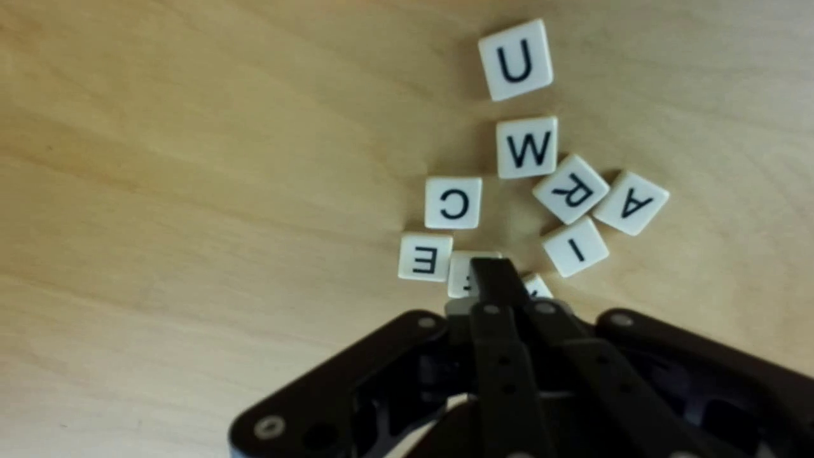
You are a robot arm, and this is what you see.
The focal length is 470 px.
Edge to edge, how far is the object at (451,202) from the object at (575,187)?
1.7 centimetres
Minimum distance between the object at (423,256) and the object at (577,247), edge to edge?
3.3 centimetres
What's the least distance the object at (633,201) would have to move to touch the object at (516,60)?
4.1 centimetres
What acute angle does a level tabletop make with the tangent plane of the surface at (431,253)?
4 deg
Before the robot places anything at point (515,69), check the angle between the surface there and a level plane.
2 deg
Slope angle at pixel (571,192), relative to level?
2 deg
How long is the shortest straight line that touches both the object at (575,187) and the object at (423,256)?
3.2 centimetres
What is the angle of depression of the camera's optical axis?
62 deg
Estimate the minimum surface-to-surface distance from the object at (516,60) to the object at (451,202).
2.6 centimetres
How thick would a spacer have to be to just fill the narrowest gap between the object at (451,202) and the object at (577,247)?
2.6 centimetres
